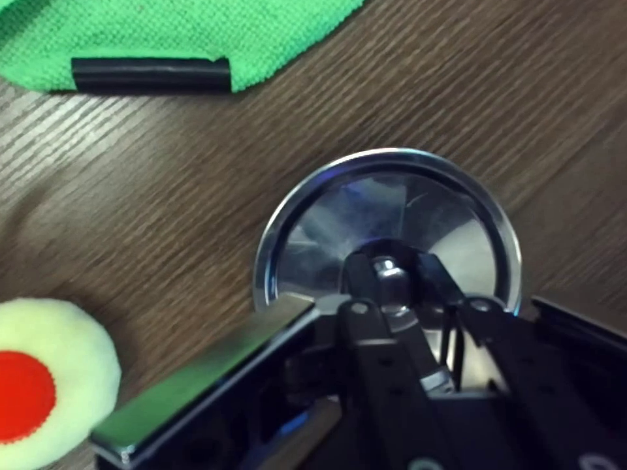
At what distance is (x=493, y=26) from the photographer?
0.173 metres

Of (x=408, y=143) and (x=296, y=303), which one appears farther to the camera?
(x=408, y=143)

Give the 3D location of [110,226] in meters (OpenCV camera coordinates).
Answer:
(-0.072, -0.003, 0.171)

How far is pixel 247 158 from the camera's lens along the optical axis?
6.79 inches

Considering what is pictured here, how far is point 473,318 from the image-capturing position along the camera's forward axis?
4.65 inches

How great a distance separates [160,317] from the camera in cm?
17.9

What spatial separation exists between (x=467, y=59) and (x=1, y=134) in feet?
0.537

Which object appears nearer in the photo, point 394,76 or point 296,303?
point 296,303

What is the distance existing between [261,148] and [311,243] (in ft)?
0.128

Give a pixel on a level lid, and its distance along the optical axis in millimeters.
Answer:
(387,202), 177 millimeters

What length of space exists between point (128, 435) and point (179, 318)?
100 mm

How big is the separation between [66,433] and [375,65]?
0.163 meters

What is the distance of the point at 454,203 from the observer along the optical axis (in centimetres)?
17.9

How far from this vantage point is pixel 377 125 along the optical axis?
0.176m

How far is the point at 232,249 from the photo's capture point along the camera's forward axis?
17.8 centimetres

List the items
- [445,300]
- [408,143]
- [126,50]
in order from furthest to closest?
1. [408,143]
2. [126,50]
3. [445,300]

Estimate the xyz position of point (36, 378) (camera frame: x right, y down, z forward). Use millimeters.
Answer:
(-86, 45, 151)

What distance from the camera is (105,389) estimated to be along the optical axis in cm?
16.5
